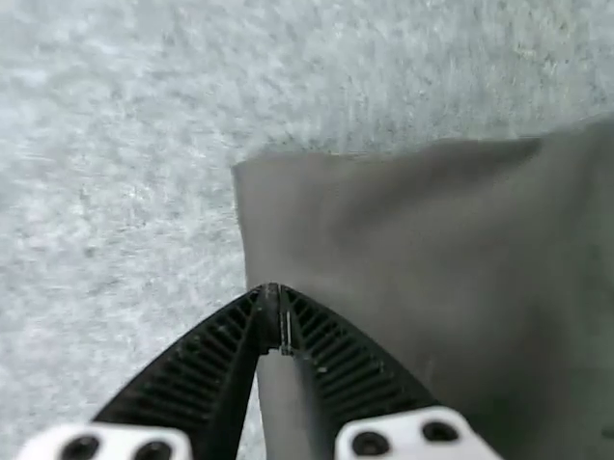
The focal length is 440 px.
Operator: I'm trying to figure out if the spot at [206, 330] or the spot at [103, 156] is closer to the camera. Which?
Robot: the spot at [206, 330]
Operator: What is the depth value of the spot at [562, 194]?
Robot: 155 millimetres
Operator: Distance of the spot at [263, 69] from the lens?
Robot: 156 millimetres
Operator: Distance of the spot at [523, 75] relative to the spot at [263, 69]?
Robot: 93 millimetres
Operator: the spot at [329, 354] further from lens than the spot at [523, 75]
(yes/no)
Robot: no
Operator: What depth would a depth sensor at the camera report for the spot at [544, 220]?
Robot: 156 millimetres
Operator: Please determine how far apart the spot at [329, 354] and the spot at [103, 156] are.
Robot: 114 millimetres
